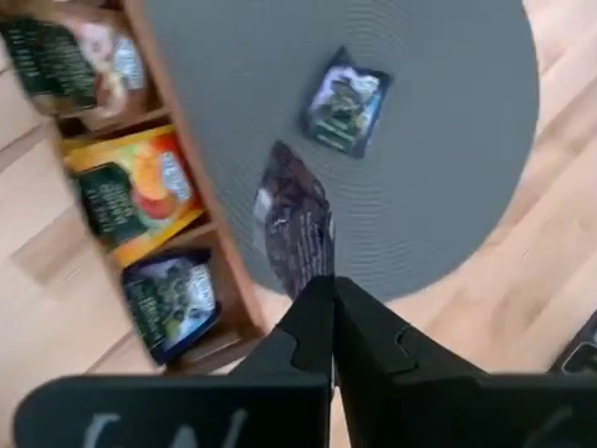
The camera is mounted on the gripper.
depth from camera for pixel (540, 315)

41.9 cm from the camera.

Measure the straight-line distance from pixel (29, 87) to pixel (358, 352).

Around 20.7 cm.

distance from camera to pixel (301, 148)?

Maybe 32.6 cm.

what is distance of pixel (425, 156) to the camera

Somewhere near 36.3 cm.

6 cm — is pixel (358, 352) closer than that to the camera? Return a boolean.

False

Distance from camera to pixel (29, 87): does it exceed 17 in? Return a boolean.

False

